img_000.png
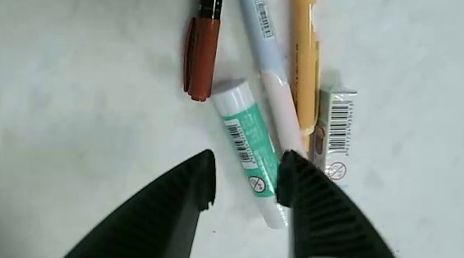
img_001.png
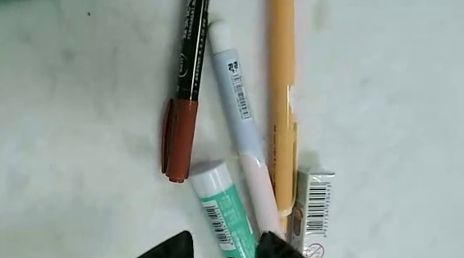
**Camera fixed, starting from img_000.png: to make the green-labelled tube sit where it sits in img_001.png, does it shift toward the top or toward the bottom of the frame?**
toward the bottom

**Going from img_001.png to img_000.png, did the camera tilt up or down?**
down

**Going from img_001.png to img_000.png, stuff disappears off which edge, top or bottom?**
top

